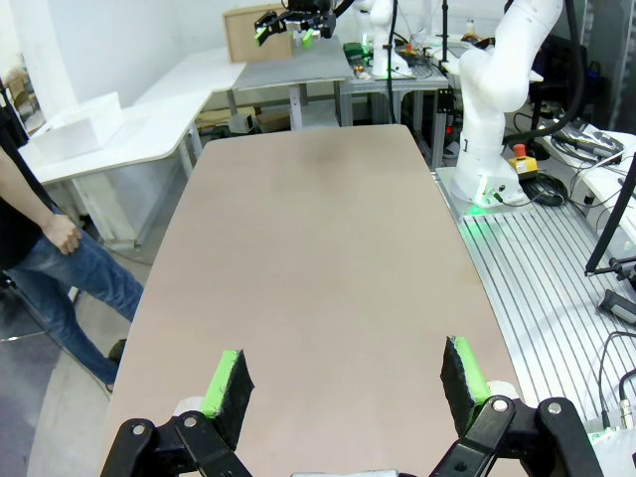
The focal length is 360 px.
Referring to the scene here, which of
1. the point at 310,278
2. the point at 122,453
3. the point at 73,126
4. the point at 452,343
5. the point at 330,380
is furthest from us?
the point at 73,126

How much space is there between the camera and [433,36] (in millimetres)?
2480

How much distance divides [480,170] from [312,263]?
1.828 feet

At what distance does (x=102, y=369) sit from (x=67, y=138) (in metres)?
0.959

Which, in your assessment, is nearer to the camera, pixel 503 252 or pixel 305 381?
pixel 305 381

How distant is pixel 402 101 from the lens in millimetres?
2508

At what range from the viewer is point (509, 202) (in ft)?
2.974

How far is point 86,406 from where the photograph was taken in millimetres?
1364

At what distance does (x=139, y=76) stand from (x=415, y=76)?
6.338ft

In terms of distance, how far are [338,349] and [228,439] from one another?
1.380ft

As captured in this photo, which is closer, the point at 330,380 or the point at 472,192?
the point at 330,380

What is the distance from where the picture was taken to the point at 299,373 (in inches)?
19.04

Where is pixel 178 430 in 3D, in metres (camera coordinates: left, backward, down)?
(0.039, -0.085, 0.051)

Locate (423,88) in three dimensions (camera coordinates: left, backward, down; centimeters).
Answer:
(-59.4, -187.1, -90.3)

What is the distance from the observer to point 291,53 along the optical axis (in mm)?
2127

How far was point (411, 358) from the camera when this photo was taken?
1.589ft

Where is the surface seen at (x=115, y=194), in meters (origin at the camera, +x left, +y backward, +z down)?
(1.196, -1.853, -0.304)

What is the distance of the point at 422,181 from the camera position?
2.623ft

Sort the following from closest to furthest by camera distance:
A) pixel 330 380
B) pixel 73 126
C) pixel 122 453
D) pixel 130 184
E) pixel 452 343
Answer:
pixel 122 453
pixel 452 343
pixel 330 380
pixel 73 126
pixel 130 184

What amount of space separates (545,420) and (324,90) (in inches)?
103.53

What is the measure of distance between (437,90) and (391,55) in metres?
0.383

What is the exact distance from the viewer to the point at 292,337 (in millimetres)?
529

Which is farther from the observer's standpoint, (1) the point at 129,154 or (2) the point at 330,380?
(1) the point at 129,154
